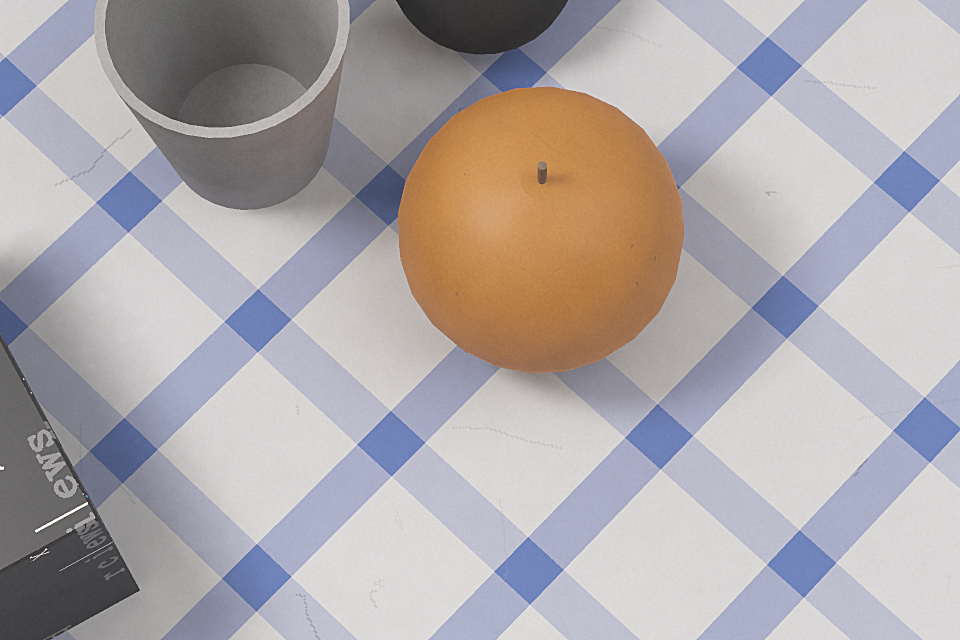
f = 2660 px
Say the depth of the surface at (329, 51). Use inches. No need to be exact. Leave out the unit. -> 30
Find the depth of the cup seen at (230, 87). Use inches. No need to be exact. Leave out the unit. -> 32
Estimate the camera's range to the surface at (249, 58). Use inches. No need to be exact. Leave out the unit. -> 32
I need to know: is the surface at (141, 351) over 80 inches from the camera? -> No.
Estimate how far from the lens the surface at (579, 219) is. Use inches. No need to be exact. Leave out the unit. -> 28
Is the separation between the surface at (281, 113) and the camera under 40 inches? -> Yes.
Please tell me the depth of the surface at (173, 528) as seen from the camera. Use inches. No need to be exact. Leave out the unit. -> 30
